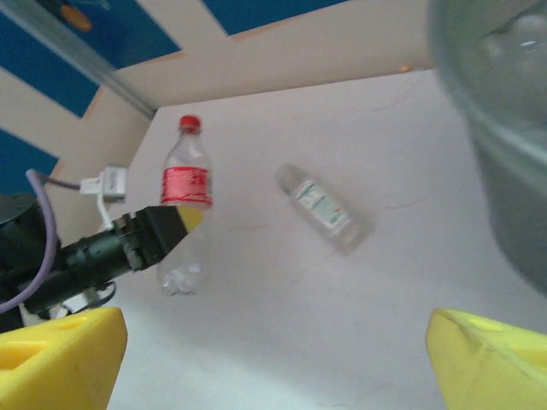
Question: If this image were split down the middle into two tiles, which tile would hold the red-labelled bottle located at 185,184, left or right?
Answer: Left

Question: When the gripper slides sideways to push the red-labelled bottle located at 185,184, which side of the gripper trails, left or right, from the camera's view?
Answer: Right

